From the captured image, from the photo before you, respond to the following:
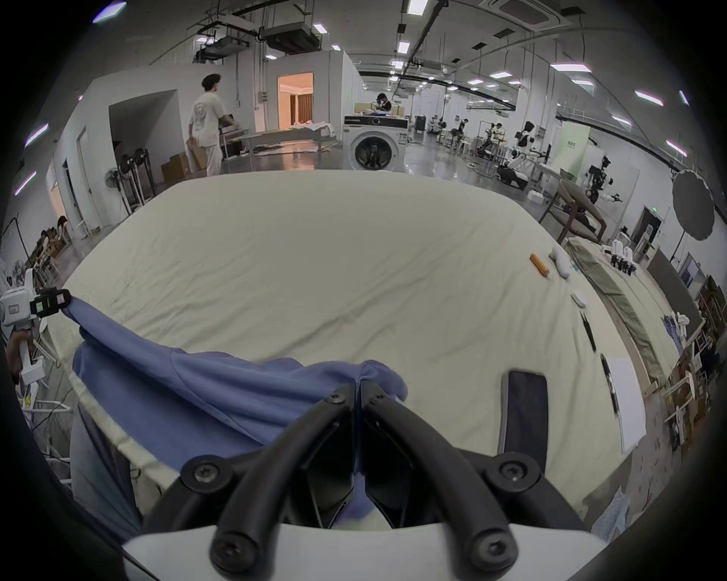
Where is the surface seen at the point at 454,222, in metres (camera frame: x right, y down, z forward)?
(0.258, -0.195, 0.562)

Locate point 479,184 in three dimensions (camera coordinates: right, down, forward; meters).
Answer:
(2.078, -1.926, 3.202)

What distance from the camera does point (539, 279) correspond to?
0.418m

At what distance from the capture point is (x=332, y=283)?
36.7 centimetres

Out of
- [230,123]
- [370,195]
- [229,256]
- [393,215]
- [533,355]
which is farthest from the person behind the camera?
[230,123]

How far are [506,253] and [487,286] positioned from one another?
179 mm

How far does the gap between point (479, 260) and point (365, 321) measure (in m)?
0.310

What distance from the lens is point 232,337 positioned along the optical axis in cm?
27.9

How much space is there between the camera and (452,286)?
0.376 m

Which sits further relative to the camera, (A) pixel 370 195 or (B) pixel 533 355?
(A) pixel 370 195

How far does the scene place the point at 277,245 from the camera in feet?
1.449

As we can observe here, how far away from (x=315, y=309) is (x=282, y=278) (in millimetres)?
98

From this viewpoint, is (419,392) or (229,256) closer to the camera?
(419,392)

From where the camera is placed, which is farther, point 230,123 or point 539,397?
point 230,123

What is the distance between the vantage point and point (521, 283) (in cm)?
39.7

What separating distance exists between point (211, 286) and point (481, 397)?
48.2 cm

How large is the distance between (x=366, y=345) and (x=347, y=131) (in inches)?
80.80

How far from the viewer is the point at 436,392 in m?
0.242

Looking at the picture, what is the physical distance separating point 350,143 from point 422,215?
166.2 cm

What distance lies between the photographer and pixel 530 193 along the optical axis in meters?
3.049

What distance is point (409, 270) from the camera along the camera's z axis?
0.401 meters

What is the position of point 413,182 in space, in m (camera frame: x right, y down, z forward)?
(0.209, -0.456, 0.816)

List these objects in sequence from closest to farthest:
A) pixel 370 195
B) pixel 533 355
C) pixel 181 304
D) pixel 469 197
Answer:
pixel 533 355, pixel 181 304, pixel 370 195, pixel 469 197
